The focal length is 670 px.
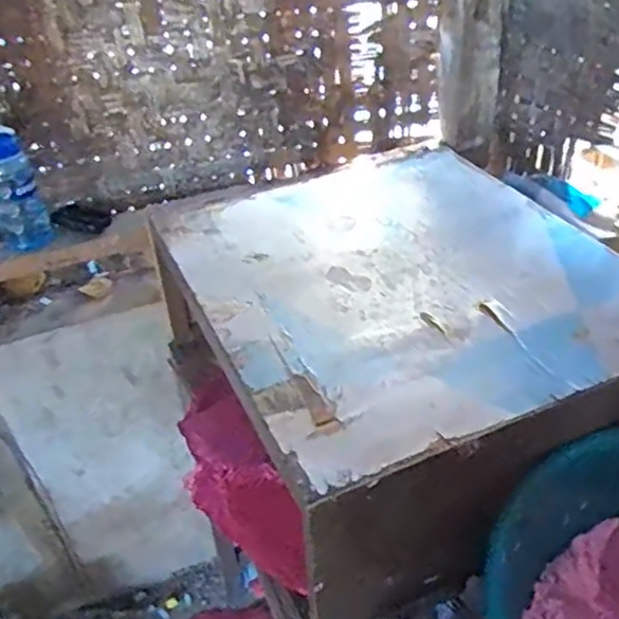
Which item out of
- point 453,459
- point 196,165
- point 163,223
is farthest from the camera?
point 196,165

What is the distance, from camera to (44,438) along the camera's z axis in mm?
1296

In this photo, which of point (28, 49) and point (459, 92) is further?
point (459, 92)

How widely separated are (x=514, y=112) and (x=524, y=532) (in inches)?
34.45

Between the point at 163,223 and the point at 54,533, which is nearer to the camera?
the point at 163,223

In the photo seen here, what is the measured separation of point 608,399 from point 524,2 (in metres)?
0.81

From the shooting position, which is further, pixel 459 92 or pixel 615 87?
pixel 459 92

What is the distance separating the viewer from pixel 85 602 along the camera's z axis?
1541 mm

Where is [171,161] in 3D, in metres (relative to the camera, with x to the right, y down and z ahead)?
(-0.257, -0.277, 1.265)

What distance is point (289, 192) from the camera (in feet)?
3.51

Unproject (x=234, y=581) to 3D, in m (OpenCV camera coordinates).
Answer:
(-0.177, 0.644, 1.581)

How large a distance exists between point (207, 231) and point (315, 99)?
479 mm

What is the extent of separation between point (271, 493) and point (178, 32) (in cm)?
80.1

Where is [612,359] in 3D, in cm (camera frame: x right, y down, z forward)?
(31.7, 5.2, 68.6)

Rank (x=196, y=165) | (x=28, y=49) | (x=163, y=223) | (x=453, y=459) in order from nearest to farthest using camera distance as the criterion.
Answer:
(x=453, y=459) < (x=163, y=223) < (x=28, y=49) < (x=196, y=165)

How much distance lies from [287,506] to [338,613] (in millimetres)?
188

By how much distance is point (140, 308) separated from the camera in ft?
3.99

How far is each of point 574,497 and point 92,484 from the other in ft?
3.34

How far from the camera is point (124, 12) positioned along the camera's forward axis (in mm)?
1124

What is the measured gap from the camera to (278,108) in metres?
1.29

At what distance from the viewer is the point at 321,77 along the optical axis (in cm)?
129.5

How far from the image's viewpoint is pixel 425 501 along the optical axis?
2.216 ft

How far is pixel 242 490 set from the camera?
34.25 inches
